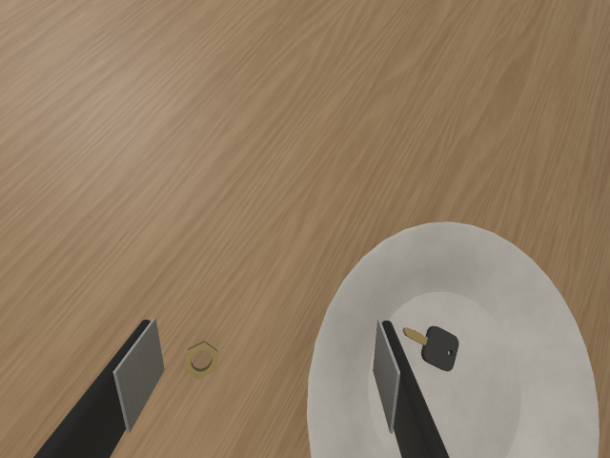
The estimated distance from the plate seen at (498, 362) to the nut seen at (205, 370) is twenty centimetres.
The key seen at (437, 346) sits twenty-two centimetres from the camera.
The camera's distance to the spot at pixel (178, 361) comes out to seventeen centimetres.
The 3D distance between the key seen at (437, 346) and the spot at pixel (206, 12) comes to twenty-eight centimetres.
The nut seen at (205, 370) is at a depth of seventeen centimetres.
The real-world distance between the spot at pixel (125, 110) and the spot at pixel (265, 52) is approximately eleven centimetres.
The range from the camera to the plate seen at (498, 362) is twenty-three centimetres.
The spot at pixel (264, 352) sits nineteen centimetres from the camera.
